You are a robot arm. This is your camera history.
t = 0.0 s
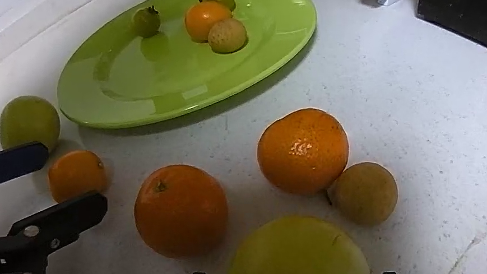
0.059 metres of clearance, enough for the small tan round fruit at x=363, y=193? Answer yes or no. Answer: yes
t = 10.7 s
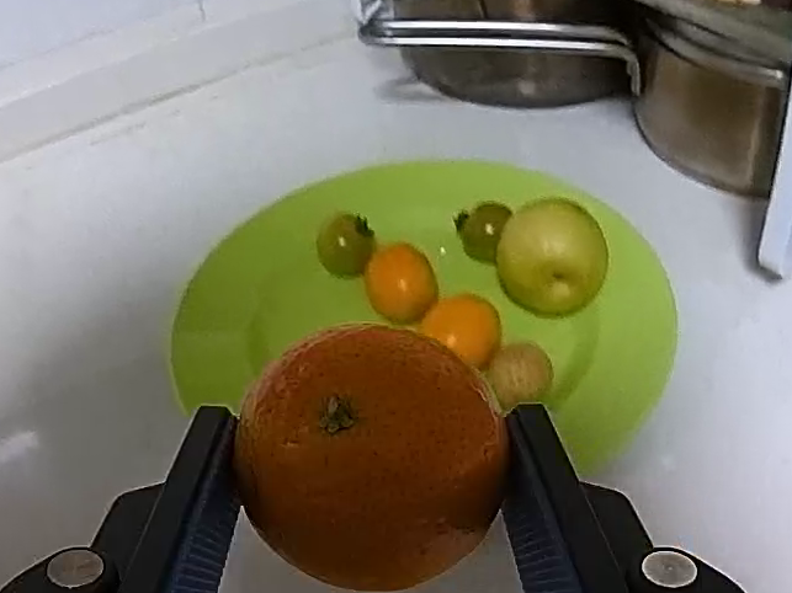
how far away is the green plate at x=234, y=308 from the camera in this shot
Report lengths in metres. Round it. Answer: 0.35
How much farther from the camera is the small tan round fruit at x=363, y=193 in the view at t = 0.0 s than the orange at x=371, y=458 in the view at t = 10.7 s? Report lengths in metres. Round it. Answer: 0.04
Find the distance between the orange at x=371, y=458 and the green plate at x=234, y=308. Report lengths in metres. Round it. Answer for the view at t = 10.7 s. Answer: 0.26
